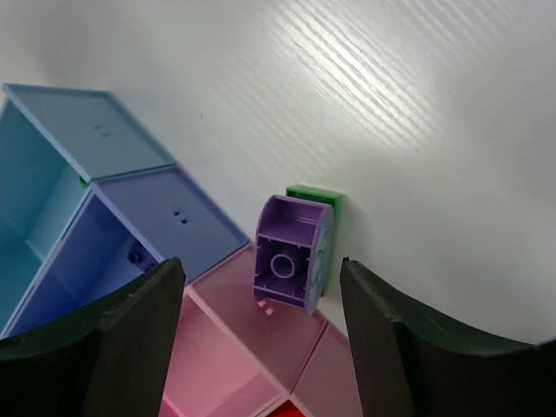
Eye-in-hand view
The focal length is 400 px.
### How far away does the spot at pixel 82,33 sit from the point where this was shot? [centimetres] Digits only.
27.9

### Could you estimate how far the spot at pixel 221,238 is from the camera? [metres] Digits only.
0.249

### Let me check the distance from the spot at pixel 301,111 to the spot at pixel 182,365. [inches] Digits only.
8.5

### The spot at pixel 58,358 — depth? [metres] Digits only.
0.067

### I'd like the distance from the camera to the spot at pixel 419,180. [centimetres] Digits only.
21.8

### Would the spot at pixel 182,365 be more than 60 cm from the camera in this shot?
no

